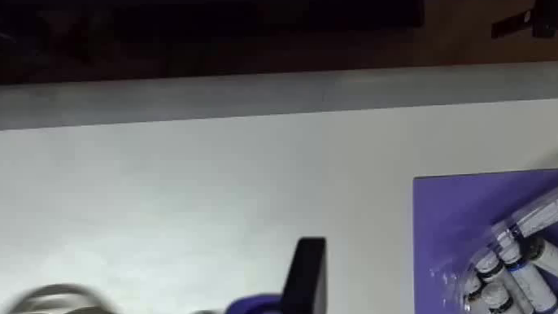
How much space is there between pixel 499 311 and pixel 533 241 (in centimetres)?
6.9

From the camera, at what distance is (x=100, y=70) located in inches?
50.03

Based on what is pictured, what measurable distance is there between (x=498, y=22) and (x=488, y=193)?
84.3 cm

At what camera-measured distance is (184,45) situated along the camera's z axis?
4.172 feet

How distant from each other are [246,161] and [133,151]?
3.54 inches

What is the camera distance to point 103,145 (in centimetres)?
51.5

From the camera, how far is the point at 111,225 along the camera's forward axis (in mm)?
521

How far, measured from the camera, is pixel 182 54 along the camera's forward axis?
1275 millimetres

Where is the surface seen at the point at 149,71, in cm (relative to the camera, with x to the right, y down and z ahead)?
(-25.5, -17.1, 127.7)

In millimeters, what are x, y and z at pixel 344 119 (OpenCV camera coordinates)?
(57, -33, 518)

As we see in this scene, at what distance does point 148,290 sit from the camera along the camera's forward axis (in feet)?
1.734

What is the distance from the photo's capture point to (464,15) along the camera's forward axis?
1289 millimetres

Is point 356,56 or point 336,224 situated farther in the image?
point 356,56

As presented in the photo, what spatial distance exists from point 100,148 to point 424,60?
3.057 ft

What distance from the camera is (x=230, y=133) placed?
517 mm

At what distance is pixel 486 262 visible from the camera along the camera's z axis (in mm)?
495

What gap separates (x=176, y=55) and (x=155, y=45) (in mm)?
42

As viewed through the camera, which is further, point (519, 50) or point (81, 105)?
point (519, 50)

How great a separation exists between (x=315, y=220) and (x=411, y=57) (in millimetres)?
859

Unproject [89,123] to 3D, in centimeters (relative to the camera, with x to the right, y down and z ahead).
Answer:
(-14.9, -2.6, 51.3)

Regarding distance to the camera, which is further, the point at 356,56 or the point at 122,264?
the point at 356,56
